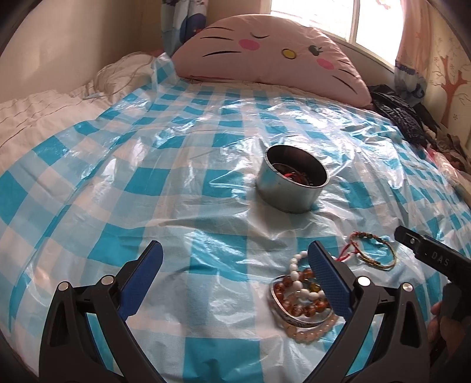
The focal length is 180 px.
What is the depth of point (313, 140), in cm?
38.1
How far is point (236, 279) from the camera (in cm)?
14.5
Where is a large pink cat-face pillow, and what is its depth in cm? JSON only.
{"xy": [265, 56], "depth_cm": 67.5}
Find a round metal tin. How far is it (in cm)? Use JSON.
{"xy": [291, 183], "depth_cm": 20.7}
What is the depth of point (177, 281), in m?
0.131
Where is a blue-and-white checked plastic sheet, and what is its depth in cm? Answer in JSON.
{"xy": [176, 183], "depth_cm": 23.8}
